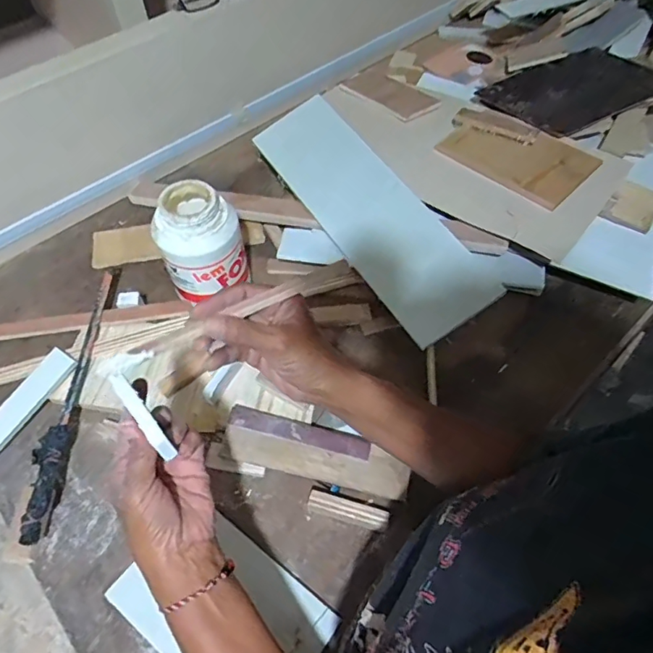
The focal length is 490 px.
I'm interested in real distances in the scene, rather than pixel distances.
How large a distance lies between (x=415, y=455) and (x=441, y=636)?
142mm

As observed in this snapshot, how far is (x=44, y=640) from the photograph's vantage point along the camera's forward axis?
49.2 centimetres

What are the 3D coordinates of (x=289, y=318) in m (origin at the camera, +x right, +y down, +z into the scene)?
(-0.026, -0.005, 0.352)

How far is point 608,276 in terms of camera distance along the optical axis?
0.597 metres

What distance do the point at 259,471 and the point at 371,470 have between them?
0.388 ft

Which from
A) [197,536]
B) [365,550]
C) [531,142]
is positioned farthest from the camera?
[531,142]

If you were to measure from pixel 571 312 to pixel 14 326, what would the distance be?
0.722m

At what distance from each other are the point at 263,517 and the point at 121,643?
0.544 ft

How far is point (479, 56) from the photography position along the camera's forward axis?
89.7cm

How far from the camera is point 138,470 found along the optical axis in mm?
337

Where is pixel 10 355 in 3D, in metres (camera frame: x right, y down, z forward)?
(-0.395, 0.037, 0.608)

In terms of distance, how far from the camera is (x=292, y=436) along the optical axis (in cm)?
51.7

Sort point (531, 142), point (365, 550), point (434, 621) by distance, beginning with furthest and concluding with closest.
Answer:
point (531, 142)
point (365, 550)
point (434, 621)

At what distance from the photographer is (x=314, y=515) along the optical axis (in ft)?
1.655

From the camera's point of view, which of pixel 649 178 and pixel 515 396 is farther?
pixel 649 178

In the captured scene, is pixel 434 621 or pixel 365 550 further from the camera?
pixel 365 550

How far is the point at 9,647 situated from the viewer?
0.490m

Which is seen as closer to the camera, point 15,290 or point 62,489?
point 62,489

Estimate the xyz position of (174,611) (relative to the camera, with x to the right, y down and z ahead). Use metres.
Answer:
(-0.101, 0.189, 0.322)

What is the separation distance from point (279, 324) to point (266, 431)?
204 millimetres

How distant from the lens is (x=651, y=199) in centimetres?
68.8

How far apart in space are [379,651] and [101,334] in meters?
0.468

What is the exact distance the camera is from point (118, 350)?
23.33 inches
